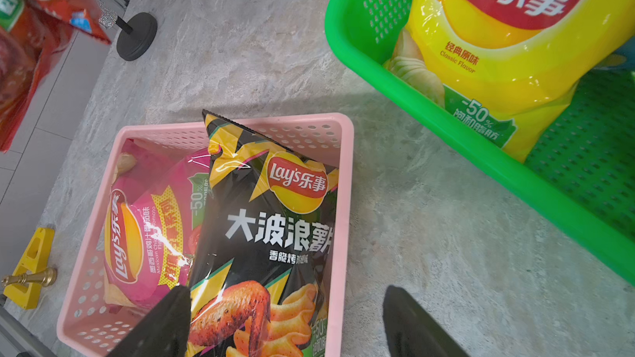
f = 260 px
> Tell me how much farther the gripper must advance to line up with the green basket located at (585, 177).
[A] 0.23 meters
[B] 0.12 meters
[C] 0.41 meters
[B] 0.12 meters
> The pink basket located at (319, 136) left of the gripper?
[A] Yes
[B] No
[B] No
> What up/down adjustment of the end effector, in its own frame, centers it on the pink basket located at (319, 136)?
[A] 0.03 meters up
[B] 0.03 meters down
[B] 0.03 meters down
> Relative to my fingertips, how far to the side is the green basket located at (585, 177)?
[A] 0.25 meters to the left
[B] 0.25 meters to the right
[B] 0.25 meters to the right
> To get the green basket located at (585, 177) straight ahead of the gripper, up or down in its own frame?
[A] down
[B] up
[A] down
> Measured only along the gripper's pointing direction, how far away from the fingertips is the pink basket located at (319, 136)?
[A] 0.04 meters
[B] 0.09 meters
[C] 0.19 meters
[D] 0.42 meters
[C] 0.19 meters
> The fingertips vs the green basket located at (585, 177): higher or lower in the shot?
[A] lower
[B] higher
[A] lower
